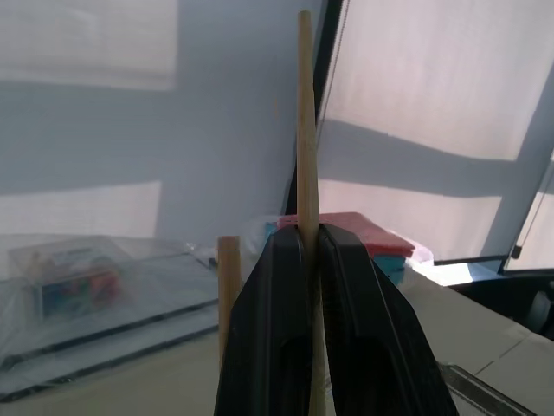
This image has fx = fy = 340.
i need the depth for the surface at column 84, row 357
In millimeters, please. 361 mm.
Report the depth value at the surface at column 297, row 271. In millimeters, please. 70 mm.
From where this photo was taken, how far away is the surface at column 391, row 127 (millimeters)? 897 mm.
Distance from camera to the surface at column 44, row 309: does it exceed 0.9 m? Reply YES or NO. NO.
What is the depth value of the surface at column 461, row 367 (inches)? 17.5 in.
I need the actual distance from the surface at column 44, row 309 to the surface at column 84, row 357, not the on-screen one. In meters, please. 0.094 m.
